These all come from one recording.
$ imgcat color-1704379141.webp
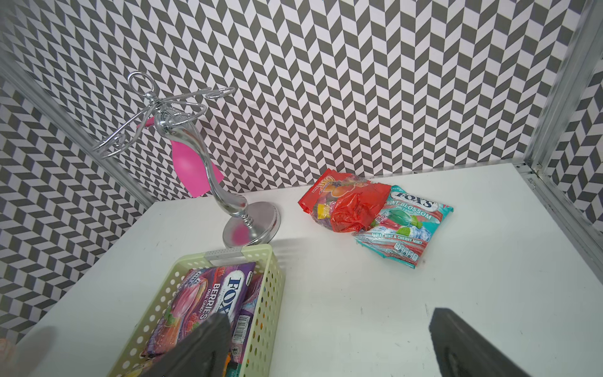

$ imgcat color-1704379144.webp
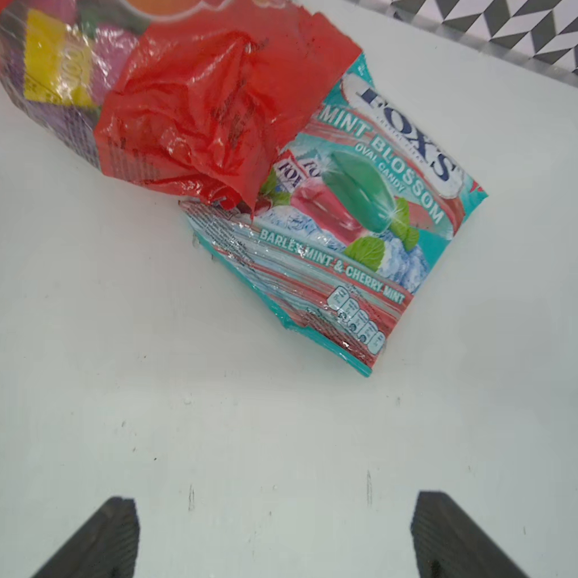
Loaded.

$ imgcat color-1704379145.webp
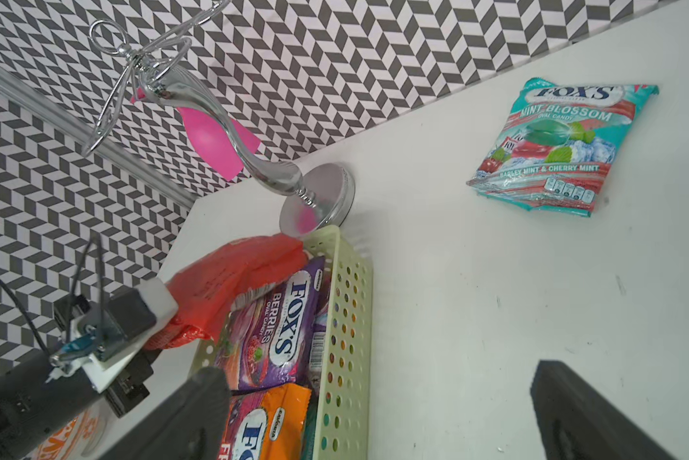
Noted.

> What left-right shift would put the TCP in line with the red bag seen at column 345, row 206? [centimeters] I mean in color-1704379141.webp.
6.1 centimeters right
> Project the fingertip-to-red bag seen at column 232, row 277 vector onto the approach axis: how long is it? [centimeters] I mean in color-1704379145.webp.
18.5 centimeters
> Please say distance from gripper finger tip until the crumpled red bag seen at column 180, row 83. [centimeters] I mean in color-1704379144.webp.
15.3 centimeters
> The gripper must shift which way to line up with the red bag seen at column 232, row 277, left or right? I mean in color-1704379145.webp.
Left
